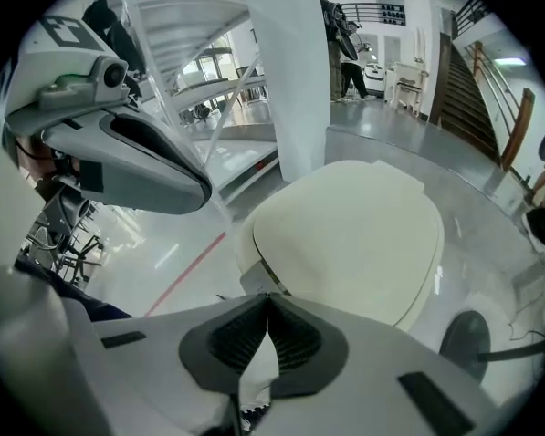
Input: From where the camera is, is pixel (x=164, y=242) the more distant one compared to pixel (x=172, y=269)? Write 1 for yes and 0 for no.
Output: 1
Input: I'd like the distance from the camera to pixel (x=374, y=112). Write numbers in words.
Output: Eighty-two centimetres
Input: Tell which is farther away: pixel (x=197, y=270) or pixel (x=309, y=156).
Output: Pixel (x=309, y=156)
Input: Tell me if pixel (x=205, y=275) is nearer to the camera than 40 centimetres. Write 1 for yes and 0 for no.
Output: 0
